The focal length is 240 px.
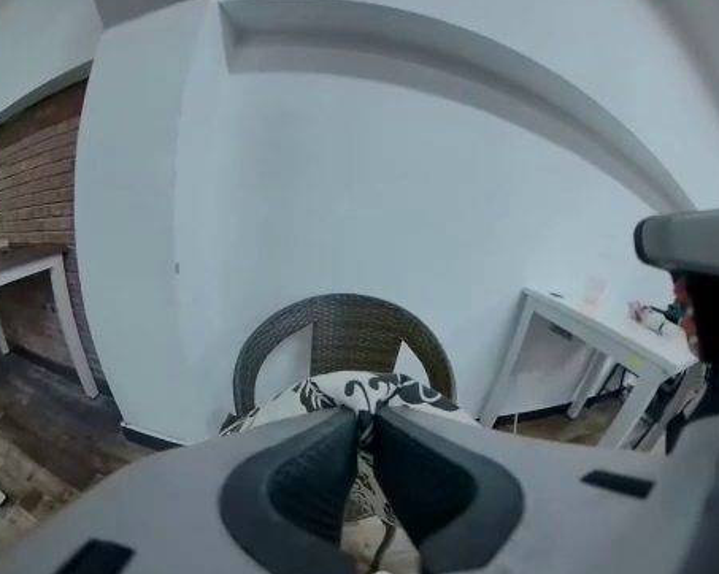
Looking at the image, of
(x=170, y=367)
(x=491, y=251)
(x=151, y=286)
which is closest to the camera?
(x=151, y=286)

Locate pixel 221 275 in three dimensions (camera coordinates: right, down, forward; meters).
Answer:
(-0.444, -0.038, 0.708)

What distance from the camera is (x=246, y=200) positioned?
25.71 inches

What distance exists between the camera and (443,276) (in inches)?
30.93

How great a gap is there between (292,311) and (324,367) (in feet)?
0.67

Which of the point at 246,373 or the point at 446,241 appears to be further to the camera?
the point at 446,241

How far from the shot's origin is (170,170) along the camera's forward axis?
44.3cm

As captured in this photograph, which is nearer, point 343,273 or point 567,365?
point 343,273

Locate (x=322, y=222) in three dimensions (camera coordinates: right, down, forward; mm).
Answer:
(-109, -193, 697)

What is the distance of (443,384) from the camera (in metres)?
0.55

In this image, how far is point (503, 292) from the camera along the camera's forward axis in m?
0.83

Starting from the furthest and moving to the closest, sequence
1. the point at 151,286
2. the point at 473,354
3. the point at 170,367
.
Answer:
the point at 473,354 > the point at 170,367 > the point at 151,286

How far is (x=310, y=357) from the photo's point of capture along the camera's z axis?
729 mm

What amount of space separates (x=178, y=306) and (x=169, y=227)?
20.6cm

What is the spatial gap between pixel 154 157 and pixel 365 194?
0.57m

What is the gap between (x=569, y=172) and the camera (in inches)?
28.10

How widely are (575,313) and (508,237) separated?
34.4cm

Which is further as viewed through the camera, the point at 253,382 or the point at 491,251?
the point at 491,251

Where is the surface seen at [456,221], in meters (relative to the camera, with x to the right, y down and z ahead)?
(0.316, -0.215, 0.734)

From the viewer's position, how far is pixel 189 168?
49.5 centimetres

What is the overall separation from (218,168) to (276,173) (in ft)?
0.60

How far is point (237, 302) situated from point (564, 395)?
172.3 cm

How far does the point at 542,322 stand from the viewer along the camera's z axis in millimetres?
854
